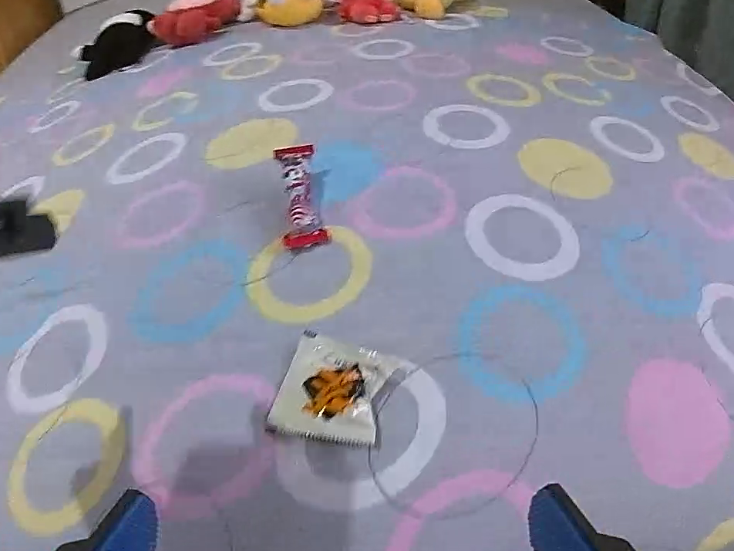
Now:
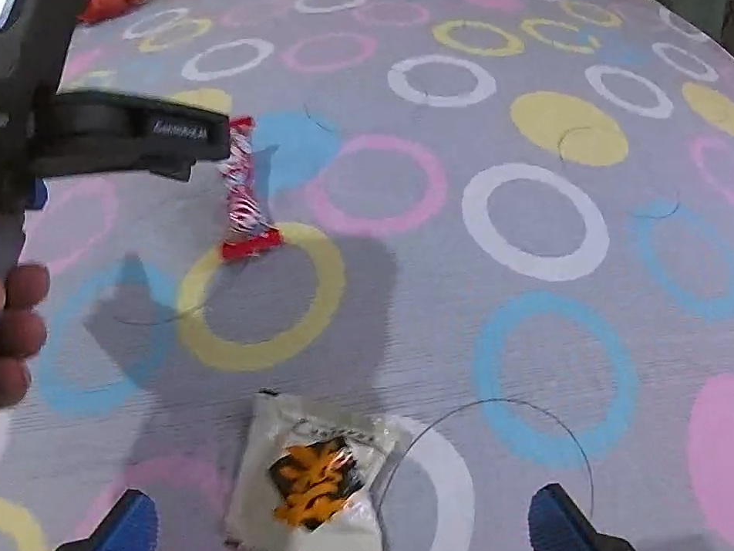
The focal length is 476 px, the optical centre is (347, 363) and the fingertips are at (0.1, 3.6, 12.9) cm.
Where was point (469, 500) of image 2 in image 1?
[442, 417]
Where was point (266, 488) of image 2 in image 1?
[300, 393]
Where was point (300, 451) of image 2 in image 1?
[326, 372]
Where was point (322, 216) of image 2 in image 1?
[360, 223]
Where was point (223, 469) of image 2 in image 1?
[271, 382]
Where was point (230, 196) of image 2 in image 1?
[292, 203]
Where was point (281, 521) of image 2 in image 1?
[307, 413]
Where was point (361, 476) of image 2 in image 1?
[366, 388]
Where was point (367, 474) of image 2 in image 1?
[371, 389]
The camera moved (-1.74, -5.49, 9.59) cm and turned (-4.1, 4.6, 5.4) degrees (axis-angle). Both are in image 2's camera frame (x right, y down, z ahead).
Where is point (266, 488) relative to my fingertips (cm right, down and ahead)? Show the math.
In image 1: (300, 393)
Lens distortion: small
Without the rotation = (300, 393) rotated by (4.1, -4.6, -5.4) degrees = (263, 365)
Parallax in y = 365 - 488 = -123 px
Pixels from centre = 365 - 363 = 2 px
Depth = (focal length * move down - pixels from centre * move ahead) / parallax = (476 * (-5.49) - 2 * 9.59) / (-123) = (-2613.24 - 19.18) / (-123) = -2632.42 / (-123) = 21.4 cm
Right of the camera ≈ -3.8 cm
Down from the camera ≈ 5.8 cm
Offset = (right, down, depth) - fingertips = (-3.8, 5.8, 21.4) - (0.1, 3.6, 12.9) = (-3.9, 2.2, 8.5) cm
Between the fingers? no
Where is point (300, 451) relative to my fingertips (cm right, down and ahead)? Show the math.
In image 1: (326, 372)
Lens distortion: small
Without the rotation = (326, 372) rotated by (4.1, -4.6, -5.4) degrees = (287, 342)
Parallax in y = 342 - 451 = -109 px
Pixels from centre = 342 - 363 = -21 px
Depth = (focal length * move down - pixels from centre * move ahead) / parallax = (476 * (-5.49) - (-21) * 9.59) / (-109) = (-2613.24 - (-201.39)) / (-109) = -2411.85 / (-109) = 22.1 cm
Right of the camera = (x - centre x) * depth / focal length = (300 - 347) * 22.1 / 476 = -2.2 cm
Down from the camera = (y - centre y) * depth / focal length = (451 - 363) * 22.1 / 476 = 4.1 cm
Offset = (right, down, depth) - fingertips = (-2.2, 4.1, 22.1) - (0.1, 3.6, 12.9) = (-2.3, 0.5, 9.2) cm
Between the fingers? no
